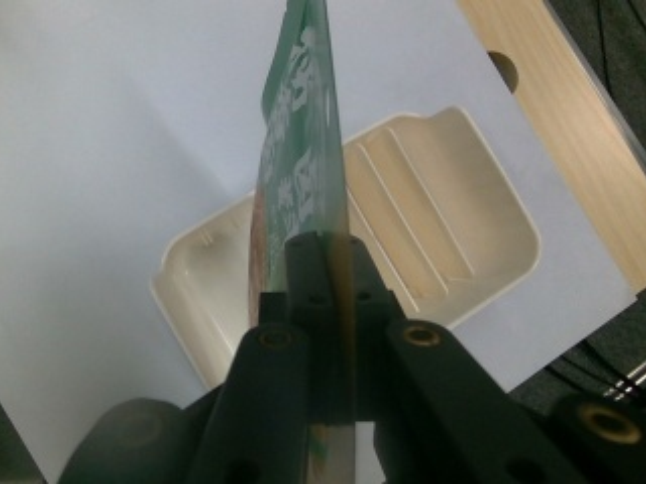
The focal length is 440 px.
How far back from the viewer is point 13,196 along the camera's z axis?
0.323 meters

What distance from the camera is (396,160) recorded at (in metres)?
0.337

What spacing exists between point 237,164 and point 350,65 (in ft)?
0.424

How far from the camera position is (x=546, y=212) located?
1.331 feet

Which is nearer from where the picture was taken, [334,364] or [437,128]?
[334,364]

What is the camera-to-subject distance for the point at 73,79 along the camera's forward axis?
0.335 m

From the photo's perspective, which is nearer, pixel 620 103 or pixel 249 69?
pixel 249 69

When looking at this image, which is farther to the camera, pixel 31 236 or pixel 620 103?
pixel 620 103

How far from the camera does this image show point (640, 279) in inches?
17.43

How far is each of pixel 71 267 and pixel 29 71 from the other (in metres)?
0.161

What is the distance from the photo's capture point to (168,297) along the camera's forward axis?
0.286 meters

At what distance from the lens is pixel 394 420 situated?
0.072 meters

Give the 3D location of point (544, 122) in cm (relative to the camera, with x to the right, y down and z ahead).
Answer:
(20.8, -11.4, 43.4)

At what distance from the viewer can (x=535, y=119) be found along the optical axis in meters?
0.433

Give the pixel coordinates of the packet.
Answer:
(299, 152)

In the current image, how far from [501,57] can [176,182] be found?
0.323 m

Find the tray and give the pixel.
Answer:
(451, 232)

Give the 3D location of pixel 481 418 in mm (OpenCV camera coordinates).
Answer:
(20, 22, 57)

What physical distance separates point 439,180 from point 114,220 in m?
0.256
